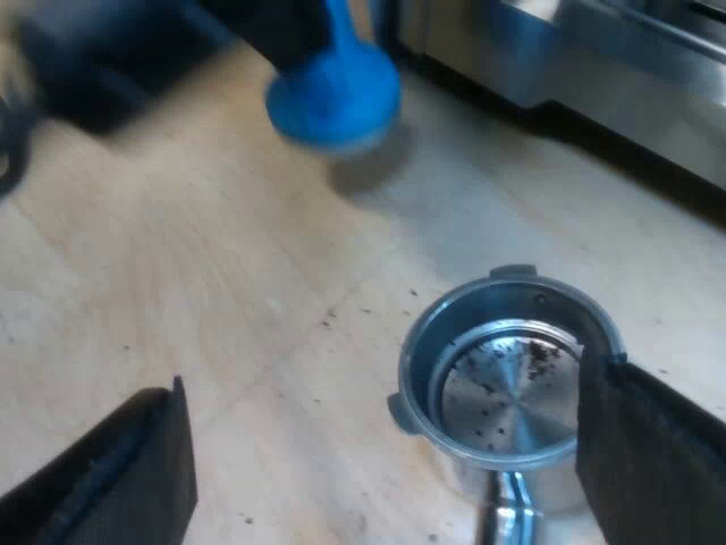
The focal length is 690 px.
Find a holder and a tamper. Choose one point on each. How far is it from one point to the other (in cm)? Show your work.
Holder: at (509, 379), depth ≈ 20.3 cm
Tamper: at (334, 84), depth ≈ 24.0 cm
Difference across the image ≈ 11.1 cm
Depth difference = 24.0 − 20.3 = 3.7 cm
Total distance = √(difference across the image² + depth difference²) = √(11.1² + 3.7²) = 11.7 cm
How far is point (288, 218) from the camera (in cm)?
27.7
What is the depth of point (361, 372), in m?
0.23
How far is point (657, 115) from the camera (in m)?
0.23
